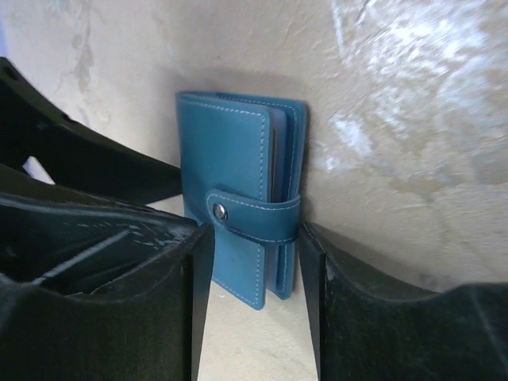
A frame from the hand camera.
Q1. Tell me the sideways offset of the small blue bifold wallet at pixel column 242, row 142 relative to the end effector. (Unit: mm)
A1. 6 millimetres to the left

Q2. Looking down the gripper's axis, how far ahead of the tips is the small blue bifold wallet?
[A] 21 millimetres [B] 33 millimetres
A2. [A] 21 millimetres

